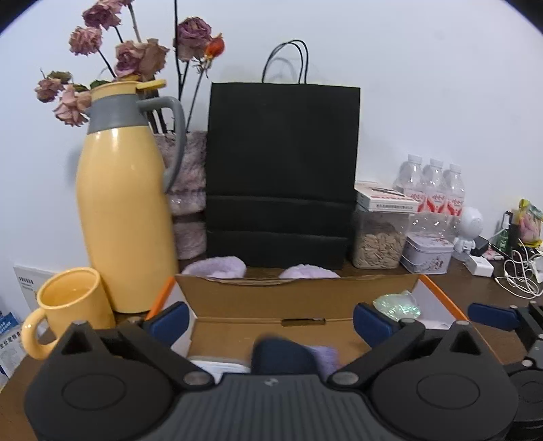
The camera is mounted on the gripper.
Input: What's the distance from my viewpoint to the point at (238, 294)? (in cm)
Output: 30.0 centimetres.
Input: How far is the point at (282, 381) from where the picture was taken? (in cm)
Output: 5.9 centimetres.
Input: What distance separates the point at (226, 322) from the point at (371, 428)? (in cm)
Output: 28.9 centimetres.
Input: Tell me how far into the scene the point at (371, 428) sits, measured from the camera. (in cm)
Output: 4.0 centimetres.
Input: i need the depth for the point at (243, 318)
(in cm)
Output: 31.5 centimetres.
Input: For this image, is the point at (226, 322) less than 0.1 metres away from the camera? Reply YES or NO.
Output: NO.
